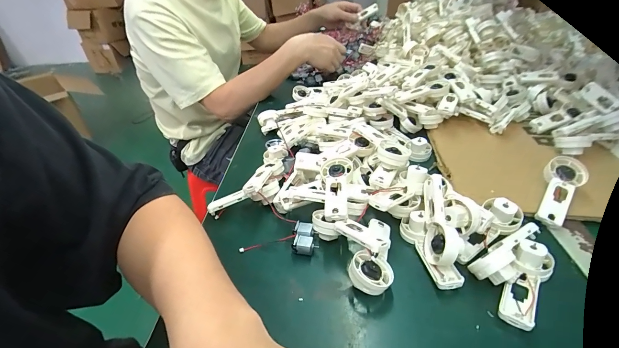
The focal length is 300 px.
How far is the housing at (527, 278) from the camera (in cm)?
26.4
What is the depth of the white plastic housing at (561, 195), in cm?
33.7
